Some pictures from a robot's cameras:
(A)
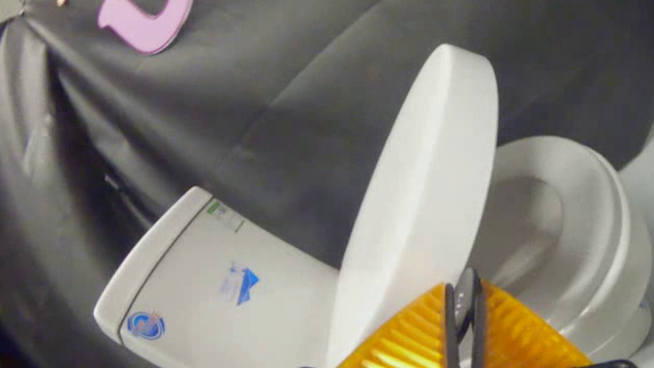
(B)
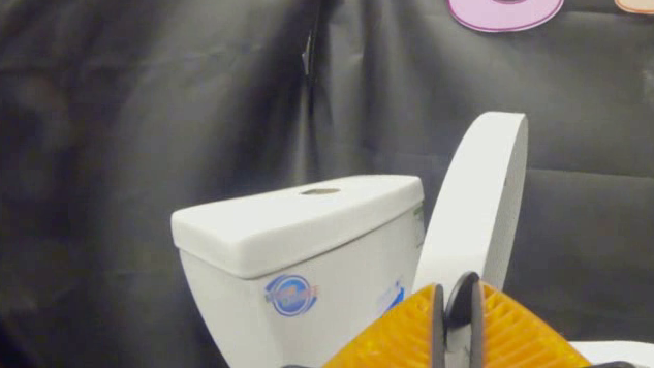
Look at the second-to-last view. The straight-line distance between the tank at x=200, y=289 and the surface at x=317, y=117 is 18 inches.
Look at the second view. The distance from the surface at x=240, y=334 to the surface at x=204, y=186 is 14 inches.
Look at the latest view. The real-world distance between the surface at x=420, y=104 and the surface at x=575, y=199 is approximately 17 inches.
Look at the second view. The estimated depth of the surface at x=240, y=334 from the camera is 11 inches.
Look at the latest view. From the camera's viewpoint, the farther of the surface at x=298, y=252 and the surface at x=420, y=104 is the surface at x=420, y=104.
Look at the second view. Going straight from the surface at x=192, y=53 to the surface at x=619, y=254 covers 37 inches.
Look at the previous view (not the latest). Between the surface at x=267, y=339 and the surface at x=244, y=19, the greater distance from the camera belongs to the surface at x=244, y=19.
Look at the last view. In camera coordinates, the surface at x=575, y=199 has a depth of 21 inches.
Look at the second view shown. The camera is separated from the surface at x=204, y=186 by 23 inches.
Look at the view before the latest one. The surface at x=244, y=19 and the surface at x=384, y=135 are 17 inches apart.
